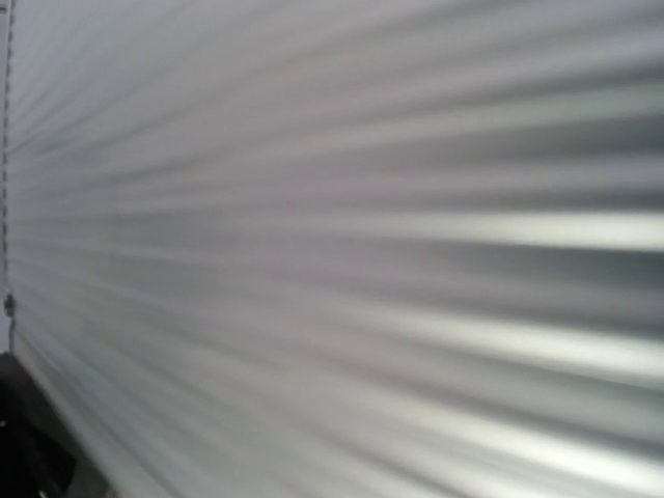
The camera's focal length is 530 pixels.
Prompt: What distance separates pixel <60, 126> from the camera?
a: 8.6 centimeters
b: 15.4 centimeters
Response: a

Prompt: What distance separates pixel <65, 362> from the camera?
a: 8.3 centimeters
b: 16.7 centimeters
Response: a

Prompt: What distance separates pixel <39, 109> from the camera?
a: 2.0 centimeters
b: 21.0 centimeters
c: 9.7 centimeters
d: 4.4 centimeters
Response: c

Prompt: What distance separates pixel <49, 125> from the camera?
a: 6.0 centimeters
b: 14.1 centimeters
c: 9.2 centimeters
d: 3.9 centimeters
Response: c

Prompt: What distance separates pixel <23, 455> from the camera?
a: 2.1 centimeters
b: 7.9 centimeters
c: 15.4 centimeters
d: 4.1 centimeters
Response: c

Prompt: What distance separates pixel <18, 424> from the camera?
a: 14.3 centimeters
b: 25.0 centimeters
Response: a

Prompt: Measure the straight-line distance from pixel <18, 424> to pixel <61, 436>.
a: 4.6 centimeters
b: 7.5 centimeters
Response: a

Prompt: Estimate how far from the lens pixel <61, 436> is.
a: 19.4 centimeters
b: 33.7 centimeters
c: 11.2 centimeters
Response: c

